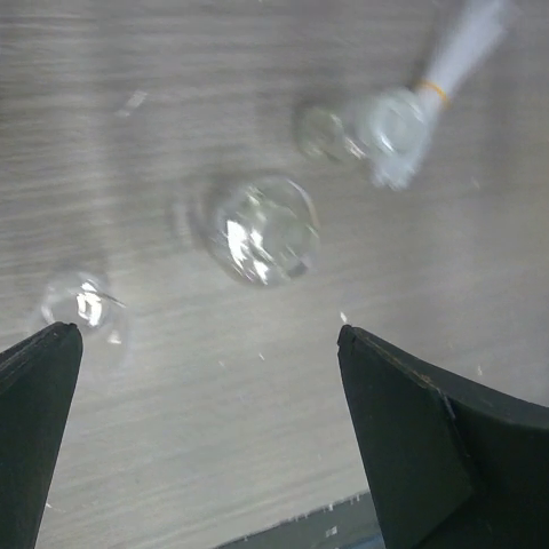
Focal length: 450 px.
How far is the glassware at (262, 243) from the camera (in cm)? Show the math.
Real size ≈ 7.3 cm
Opposite edges: (251, 178), (270, 285)
Apparent size = √((270 - 251)² + (285 - 178)²) = 109 px
Depth = focal length × real size / apparent size = 450 × 7.3 / 109 = 30.1 cm
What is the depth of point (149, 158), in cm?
30.4
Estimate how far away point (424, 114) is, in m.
0.265
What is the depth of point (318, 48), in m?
0.326
